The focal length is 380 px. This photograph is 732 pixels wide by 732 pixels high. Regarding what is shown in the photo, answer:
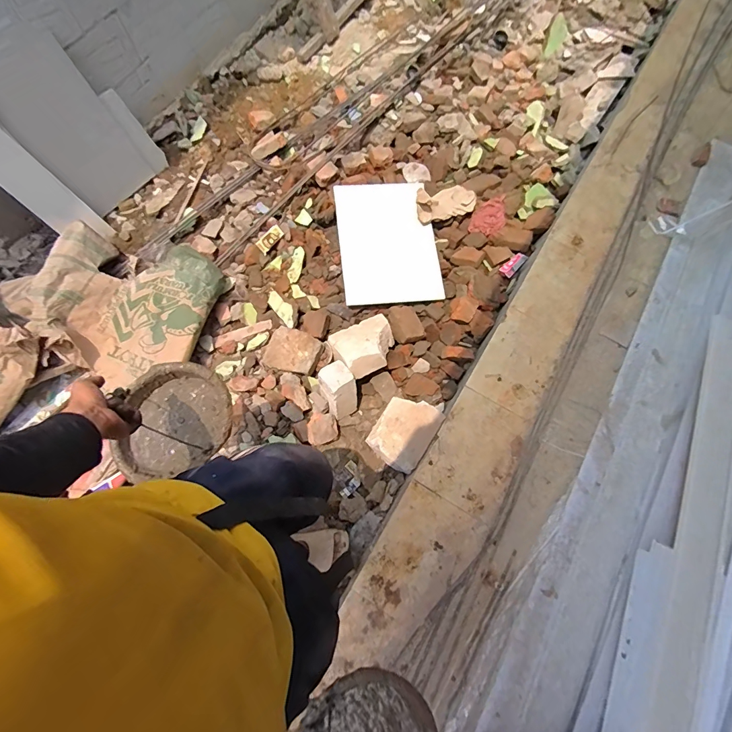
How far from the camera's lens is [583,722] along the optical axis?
3.203 ft

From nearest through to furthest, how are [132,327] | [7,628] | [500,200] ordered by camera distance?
[7,628]
[132,327]
[500,200]

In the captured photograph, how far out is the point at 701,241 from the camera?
1613 mm

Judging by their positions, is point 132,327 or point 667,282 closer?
point 132,327

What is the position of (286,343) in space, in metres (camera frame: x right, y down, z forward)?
(-0.310, -0.088, 1.508)

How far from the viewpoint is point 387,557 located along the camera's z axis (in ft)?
4.19

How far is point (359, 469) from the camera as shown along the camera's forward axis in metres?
1.43

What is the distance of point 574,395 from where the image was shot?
1.47 m

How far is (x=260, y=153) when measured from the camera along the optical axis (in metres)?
1.85

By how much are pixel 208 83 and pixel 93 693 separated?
266.6 cm

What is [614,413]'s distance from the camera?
1.44 meters

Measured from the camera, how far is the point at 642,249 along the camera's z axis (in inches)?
66.86

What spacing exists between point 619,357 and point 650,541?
28.68 inches

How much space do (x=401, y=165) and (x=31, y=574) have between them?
6.792ft

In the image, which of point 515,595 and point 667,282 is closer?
point 515,595

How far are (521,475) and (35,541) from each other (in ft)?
4.65

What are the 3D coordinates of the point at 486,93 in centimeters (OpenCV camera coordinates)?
(67.9, -152.9, 216.0)

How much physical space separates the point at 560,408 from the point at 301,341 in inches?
40.13

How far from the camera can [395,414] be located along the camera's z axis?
4.680 ft

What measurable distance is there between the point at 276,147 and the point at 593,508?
2.04 m

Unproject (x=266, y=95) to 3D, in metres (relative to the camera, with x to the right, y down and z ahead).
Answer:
(-0.544, -1.484, 2.107)

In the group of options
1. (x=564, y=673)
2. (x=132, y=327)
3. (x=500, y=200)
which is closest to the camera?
(x=564, y=673)

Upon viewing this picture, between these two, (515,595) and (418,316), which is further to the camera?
(418,316)
